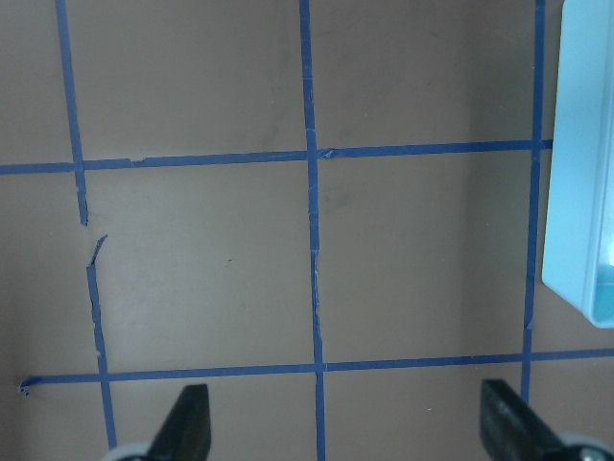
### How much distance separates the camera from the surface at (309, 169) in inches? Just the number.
18.6

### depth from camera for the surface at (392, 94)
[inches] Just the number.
18.1

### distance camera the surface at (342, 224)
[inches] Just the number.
19.0

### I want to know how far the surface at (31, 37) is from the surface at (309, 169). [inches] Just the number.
12.2

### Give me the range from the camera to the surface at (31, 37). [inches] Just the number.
17.5

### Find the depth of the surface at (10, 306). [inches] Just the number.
19.4

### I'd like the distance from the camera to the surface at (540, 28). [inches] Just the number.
17.7

